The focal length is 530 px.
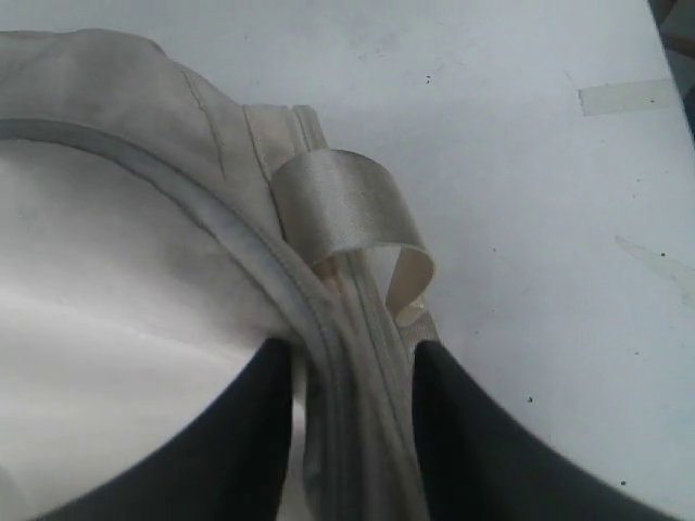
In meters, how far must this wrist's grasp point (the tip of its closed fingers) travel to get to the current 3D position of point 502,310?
0.181

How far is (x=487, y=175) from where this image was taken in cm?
31.9

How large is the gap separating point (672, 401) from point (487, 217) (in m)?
0.126

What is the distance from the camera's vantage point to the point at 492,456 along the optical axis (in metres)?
0.076

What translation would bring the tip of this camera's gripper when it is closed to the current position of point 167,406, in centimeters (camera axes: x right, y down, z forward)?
(-4.9, 1.4, 2.5)

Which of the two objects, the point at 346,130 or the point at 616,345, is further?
the point at 346,130

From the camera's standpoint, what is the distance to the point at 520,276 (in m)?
0.289

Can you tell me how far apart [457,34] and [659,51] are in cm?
12.6

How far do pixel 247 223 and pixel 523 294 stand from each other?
0.205 m

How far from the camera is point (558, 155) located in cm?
31.8

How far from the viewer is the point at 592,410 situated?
25.5 cm

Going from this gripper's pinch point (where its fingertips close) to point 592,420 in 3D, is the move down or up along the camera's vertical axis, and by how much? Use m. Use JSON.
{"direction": "down", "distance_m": 0.054}

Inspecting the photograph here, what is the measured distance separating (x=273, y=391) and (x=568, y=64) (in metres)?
0.318

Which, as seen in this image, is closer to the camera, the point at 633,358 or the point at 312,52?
the point at 633,358

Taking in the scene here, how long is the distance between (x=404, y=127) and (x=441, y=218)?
0.228ft

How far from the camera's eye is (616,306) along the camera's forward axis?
27.4 cm

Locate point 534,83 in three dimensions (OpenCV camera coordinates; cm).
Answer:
(12.1, -9.8, 34.3)

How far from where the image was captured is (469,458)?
8.9 centimetres

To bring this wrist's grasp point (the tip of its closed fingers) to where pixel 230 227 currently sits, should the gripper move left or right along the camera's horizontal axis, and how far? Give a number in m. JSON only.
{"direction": "left", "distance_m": 0.027}

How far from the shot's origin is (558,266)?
288 millimetres

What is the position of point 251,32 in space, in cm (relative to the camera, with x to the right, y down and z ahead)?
(-6.8, -14.8, 38.8)

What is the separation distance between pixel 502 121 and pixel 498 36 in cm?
7.0

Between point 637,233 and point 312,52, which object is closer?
point 637,233

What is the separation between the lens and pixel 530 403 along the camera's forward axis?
10.24 inches

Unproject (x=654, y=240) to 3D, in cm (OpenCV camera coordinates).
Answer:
(16.4, 0.2, 28.7)
